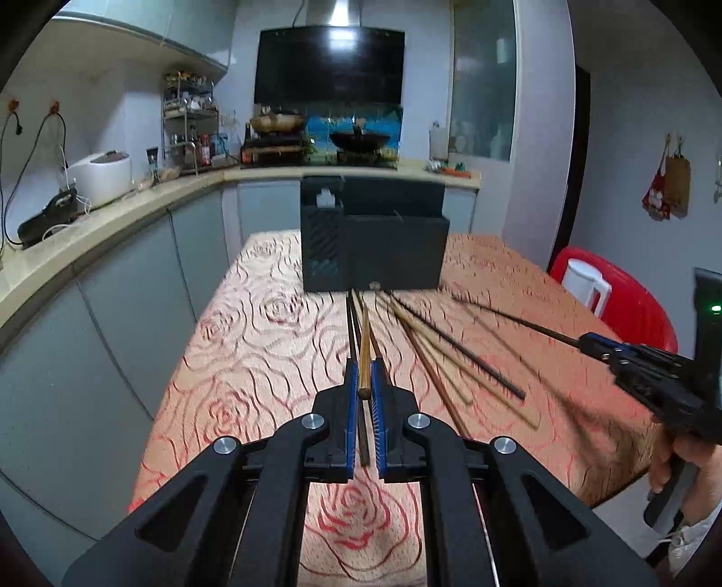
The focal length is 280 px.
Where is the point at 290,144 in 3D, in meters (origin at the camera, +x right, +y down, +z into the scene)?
(-0.325, -0.729, 1.137)

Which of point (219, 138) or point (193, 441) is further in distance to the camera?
point (219, 138)

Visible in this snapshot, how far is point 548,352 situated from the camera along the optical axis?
30.2 centimetres

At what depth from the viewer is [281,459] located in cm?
6.2

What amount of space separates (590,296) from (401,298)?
68.2 centimetres

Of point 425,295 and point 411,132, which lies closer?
point 425,295

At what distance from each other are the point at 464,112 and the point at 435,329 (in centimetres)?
147.5

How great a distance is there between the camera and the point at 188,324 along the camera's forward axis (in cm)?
86.0

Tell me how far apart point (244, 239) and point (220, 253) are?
133 mm

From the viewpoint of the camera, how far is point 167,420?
0.19 metres

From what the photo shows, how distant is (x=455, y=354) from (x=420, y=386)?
69mm

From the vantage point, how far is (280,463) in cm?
6.0

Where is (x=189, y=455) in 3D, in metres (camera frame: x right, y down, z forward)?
(-0.140, 0.128, 0.169)

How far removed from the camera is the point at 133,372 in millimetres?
525

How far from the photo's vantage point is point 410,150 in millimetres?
1549

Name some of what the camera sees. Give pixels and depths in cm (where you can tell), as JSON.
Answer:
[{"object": "light brown chopstick", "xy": [364, 348]}, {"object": "black utensil holder", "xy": [375, 239], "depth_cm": 36.9}, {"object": "rose-patterned tablecloth", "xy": [253, 343], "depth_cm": 29.9}]

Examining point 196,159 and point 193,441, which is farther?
point 196,159

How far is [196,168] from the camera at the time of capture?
107.1 centimetres
